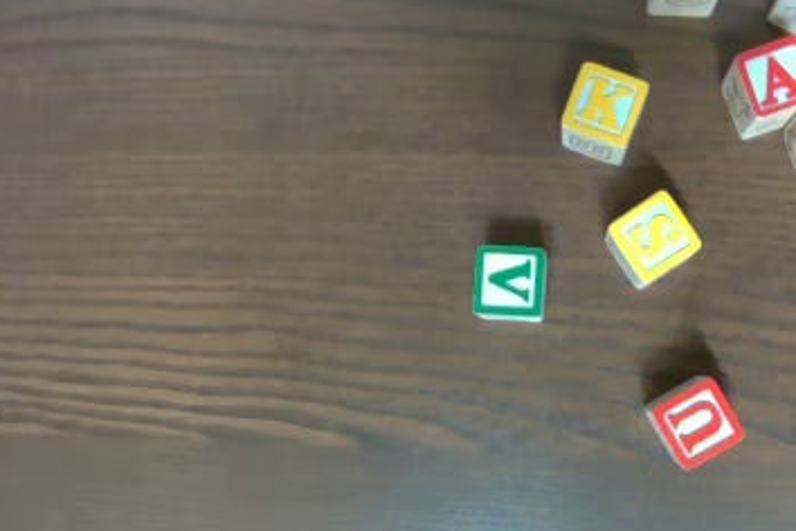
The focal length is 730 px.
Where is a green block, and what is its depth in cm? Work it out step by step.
Pixel: (513, 266)
Edges: (474, 281), (546, 285)
Apparent span = sqrt((546 - 474)^2 + (285 - 281)^2) = 72 px
True span ≈ 3.1 cm
Distance from the camera = focal length * true span / apparent span = 730 * 3.1 / 72 = 31.4 cm
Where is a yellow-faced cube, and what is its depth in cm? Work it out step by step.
Pixel: (653, 239)
Edges: (620, 261), (685, 217)
Apparent span = sqrt((685 - 620)^2 + (261 - 217)^2) = 78 px
True span ≈ 3.3 cm
Distance from the camera = focal length * true span / apparent span = 730 * 3.3 / 78 = 30.9 cm
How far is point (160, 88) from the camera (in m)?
0.365
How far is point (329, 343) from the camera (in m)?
0.357
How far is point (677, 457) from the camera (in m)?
0.314
